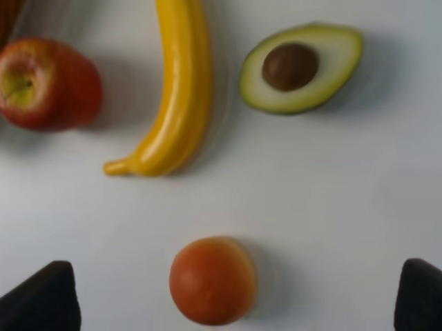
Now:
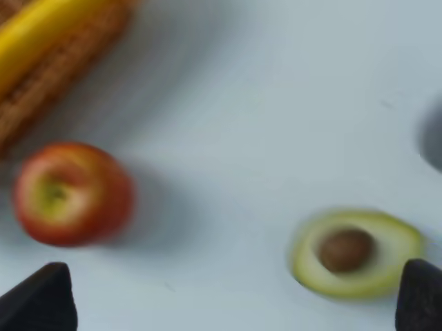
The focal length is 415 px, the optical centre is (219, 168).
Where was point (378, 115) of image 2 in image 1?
out of view
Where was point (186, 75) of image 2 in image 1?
out of view
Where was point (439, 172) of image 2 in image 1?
out of view
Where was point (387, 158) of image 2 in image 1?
out of view
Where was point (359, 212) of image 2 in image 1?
[300, 29]
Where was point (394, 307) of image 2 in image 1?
[357, 116]
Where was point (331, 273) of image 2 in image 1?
[282, 91]
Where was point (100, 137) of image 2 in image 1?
[62, 35]
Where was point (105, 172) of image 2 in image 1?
[58, 55]
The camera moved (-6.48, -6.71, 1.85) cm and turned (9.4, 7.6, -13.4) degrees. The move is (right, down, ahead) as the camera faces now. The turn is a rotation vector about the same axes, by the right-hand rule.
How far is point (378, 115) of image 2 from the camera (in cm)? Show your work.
Match in image 1: out of view, so can't triangulate
Estimated depth: about 32.7 cm
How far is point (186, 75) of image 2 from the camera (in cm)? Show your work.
Match in image 1: out of view, so can't triangulate
Estimated depth: about 35.6 cm
